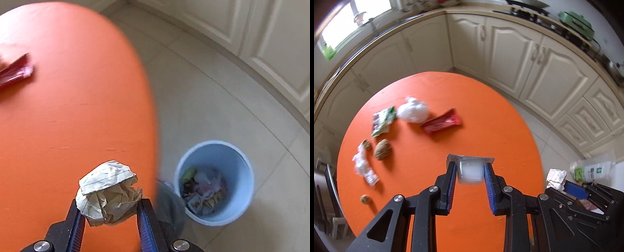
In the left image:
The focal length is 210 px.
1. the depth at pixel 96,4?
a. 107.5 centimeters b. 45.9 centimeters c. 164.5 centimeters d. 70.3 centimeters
a. 107.5 centimeters
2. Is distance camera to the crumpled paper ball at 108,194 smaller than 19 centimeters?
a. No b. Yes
b. Yes
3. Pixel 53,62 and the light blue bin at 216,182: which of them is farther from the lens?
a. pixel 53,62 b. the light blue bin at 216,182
b. the light blue bin at 216,182
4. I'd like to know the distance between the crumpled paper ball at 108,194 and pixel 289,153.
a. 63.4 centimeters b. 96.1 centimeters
b. 96.1 centimeters
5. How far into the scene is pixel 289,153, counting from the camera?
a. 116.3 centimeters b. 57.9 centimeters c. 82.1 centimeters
c. 82.1 centimeters
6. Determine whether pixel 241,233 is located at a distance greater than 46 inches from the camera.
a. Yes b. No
b. No
